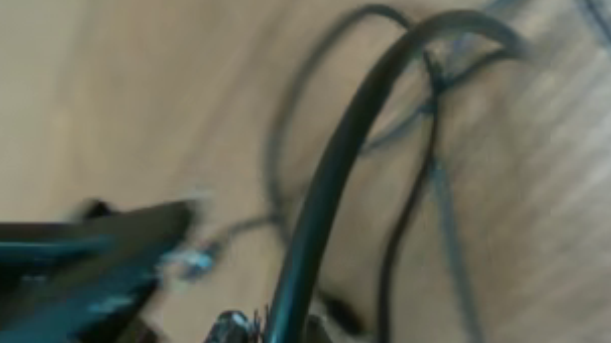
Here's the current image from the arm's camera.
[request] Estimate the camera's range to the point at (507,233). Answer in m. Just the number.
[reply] 0.264
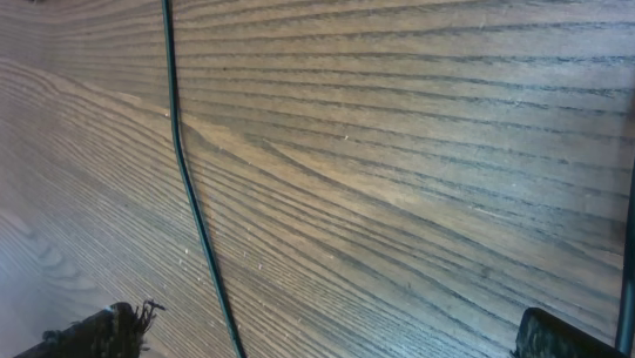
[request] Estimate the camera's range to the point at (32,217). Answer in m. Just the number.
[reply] 0.394
